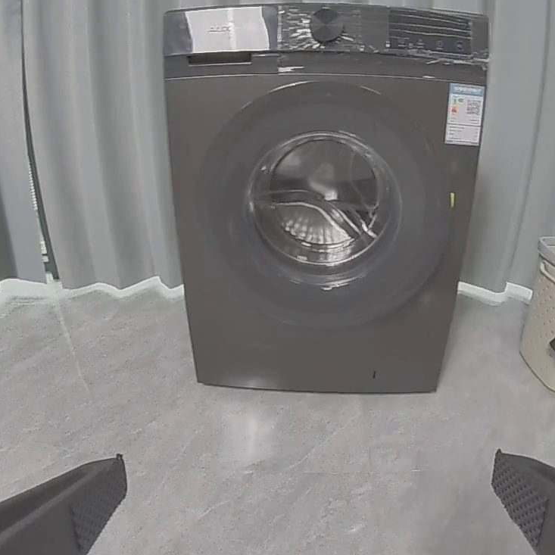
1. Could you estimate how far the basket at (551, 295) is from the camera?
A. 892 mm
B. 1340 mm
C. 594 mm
A. 892 mm
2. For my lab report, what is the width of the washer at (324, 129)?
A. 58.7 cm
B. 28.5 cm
A. 58.7 cm
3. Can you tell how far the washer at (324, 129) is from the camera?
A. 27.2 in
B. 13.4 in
A. 27.2 in
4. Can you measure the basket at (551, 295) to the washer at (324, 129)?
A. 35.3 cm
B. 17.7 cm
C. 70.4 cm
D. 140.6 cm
C. 70.4 cm
